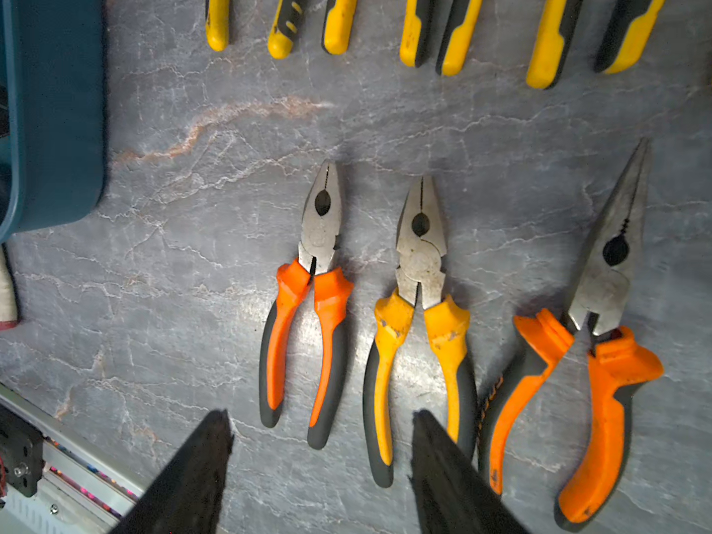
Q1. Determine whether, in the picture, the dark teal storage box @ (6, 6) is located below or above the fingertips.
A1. above

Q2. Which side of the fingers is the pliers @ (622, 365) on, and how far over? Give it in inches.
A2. 4.9 in right

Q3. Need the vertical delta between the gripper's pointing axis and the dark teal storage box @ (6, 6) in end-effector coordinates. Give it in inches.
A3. 4.4 in up

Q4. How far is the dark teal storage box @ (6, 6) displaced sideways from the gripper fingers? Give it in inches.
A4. 6.5 in left

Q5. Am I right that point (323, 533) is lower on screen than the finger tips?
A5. yes

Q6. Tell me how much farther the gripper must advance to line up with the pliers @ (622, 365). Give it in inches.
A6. 1.6 in

